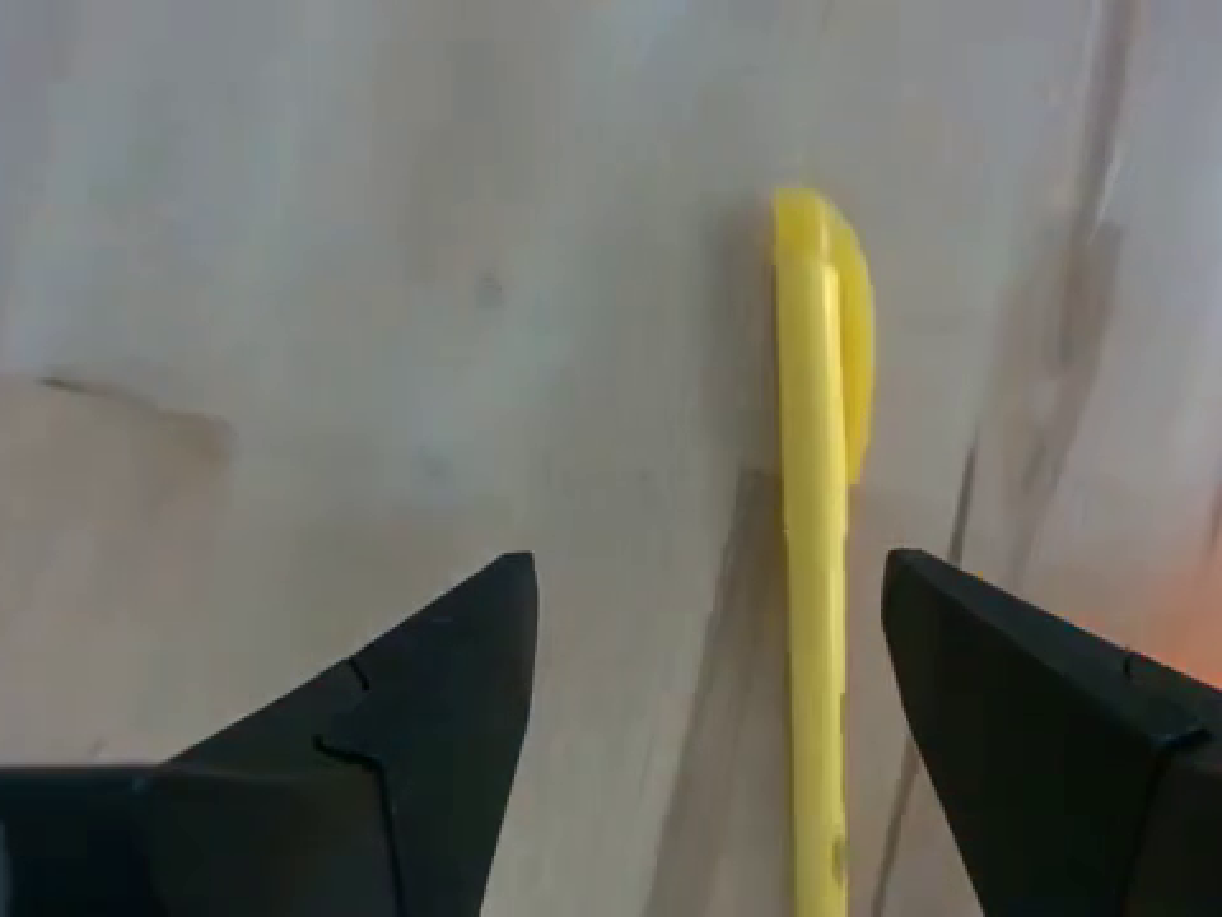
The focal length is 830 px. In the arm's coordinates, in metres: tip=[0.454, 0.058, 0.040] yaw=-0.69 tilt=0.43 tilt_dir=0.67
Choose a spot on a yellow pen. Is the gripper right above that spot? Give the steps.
Yellow pen: pixel (813, 485)
Going straight down, the gripper lands at: (692, 575)
Offset right in the picture ≈ 0.020 m
Offset up in the picture ≈ 0.015 m
Picture right, in the arm's axes = (cos(yaw), sin(yaw)) = (cos(-0.69), sin(-0.69)) = (0.771, -0.637)
Picture up, in the arm's axes = (-sin(yaw), cos(yaw)) = (0.637, 0.771)
Move = offset right × picture right + offset up × picture up = 0.020 × (0.771, -0.637) + 0.015 × (0.637, 0.771) = (0.025, -0.001) m
Goal = tip + move = (0.454, 0.058) + (0.025, -0.001) = (0.479, 0.057) m
Length of the move = √(0.025² + (-0.001)²) = 0.025 m
Lined up (within 0.02 m)? 0.025 ≥ 0.02, so no
